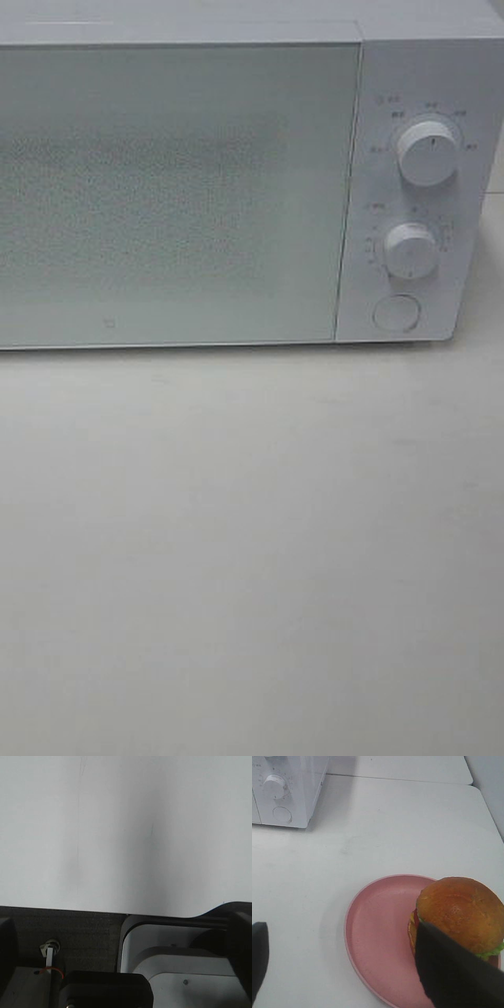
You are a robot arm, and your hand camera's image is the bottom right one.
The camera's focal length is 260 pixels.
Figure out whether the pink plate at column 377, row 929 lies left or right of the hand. Should be right.
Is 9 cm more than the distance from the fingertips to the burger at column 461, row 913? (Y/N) N.
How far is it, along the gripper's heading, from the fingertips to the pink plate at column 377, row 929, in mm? About 230 mm, forward only.
